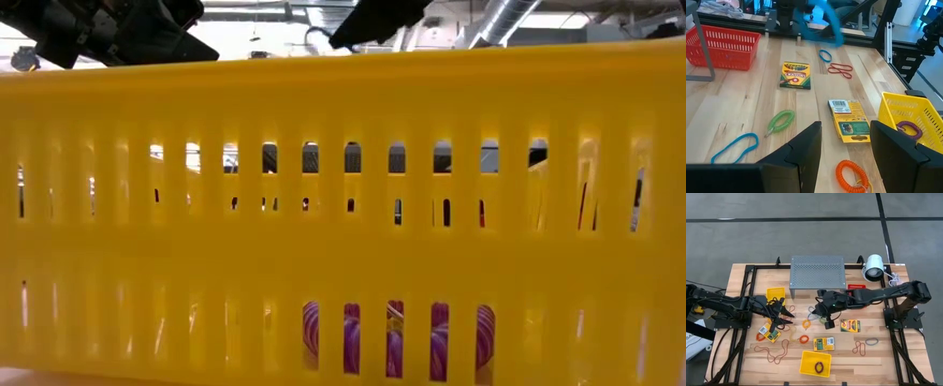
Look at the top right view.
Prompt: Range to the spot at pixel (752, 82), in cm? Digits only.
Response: 40.8

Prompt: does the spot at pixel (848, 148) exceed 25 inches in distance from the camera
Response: No

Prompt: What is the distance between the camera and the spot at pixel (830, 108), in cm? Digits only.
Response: 36.7

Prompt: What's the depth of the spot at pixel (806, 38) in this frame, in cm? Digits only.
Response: 63.2

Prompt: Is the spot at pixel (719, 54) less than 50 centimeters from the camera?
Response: Yes

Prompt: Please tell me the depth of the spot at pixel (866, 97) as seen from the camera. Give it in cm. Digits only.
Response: 42.5

